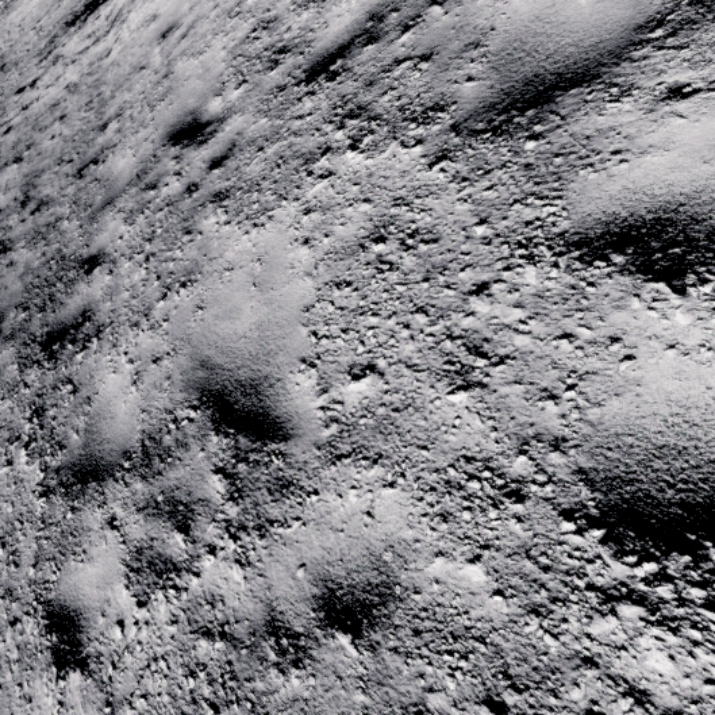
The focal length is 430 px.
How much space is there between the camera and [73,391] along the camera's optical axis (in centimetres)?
420

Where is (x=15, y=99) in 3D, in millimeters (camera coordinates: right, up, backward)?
(-12296, 9294, -16051)

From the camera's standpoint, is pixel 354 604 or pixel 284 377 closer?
pixel 354 604

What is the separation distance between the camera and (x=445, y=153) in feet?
8.35

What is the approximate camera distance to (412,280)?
93.1 inches

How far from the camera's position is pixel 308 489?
2284 mm

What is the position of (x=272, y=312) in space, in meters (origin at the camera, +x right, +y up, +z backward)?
(-0.57, 0.30, -2.94)

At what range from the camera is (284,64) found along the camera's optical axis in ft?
14.2

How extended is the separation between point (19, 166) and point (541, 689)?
13478mm

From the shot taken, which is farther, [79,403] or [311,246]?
[79,403]

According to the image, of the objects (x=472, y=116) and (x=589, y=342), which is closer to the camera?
(x=589, y=342)

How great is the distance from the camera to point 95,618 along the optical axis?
285 centimetres

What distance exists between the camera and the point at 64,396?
168 inches

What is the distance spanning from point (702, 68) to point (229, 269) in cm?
301

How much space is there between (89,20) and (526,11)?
55.4 ft

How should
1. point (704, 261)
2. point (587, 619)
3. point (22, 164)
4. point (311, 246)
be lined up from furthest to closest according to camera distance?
point (22, 164)
point (311, 246)
point (704, 261)
point (587, 619)

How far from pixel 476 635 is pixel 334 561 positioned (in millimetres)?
716

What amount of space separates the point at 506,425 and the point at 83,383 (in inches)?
156

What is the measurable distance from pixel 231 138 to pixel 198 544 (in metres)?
3.76

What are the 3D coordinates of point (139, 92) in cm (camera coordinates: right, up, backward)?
(-355, 433, -723)

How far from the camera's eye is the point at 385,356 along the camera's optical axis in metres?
2.30

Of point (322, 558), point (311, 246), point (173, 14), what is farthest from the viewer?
point (173, 14)

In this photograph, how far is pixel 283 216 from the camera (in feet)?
10.6
